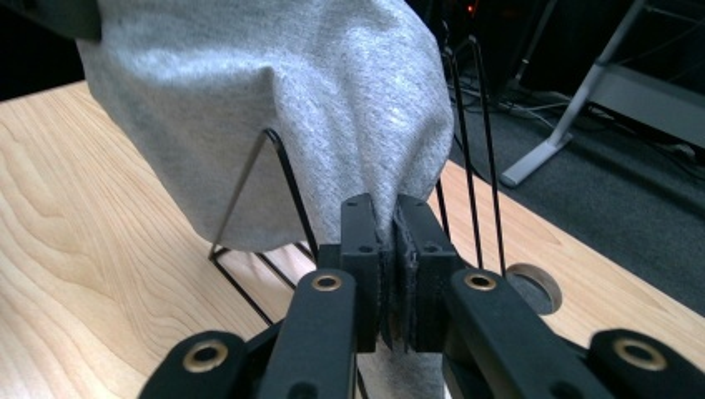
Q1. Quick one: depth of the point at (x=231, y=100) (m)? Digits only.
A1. 0.143

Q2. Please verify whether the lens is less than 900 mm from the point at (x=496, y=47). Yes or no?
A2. no

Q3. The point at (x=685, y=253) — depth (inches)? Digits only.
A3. 46.6

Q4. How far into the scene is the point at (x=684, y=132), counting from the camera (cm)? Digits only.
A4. 120.0

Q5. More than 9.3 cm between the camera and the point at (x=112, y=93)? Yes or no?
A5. yes

